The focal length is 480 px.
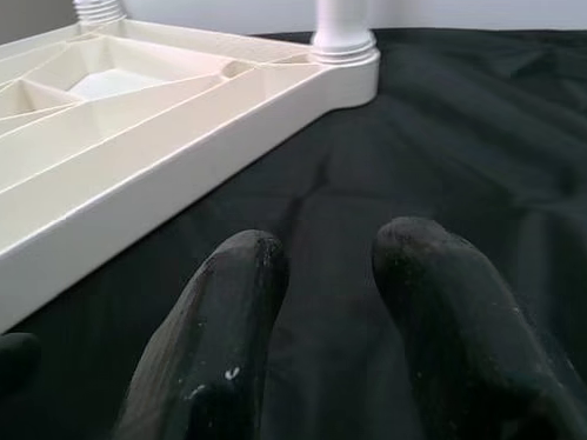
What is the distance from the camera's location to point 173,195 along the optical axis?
9.97 inches

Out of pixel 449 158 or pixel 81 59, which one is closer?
pixel 449 158

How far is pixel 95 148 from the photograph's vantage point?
9.94 inches

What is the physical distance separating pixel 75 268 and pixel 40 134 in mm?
110

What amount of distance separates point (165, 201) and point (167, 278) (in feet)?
0.15

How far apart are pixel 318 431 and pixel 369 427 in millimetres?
16

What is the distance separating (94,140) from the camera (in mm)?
308

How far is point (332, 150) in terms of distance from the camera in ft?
0.99

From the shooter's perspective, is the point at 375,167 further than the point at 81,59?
No

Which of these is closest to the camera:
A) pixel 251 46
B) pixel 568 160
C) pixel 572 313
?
pixel 572 313

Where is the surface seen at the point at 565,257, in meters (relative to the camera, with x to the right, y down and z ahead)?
(0.113, 0.015, 0.199)

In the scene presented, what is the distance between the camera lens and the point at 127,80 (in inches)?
17.58

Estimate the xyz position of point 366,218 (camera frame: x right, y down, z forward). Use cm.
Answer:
(3.7, -0.1, 24.0)

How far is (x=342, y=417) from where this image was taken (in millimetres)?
152

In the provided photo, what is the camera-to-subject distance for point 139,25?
486 millimetres

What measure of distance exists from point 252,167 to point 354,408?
17.0 centimetres

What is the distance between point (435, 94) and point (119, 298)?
264mm

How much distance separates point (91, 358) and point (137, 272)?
1.97 inches

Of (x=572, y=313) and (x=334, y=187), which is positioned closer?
(x=572, y=313)

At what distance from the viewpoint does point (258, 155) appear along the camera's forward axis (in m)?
0.29

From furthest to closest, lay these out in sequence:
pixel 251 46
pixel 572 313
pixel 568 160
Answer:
1. pixel 251 46
2. pixel 568 160
3. pixel 572 313

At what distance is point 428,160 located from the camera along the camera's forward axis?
0.28 metres

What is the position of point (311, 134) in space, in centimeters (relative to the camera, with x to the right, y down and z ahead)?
(1.2, -5.8, 32.0)
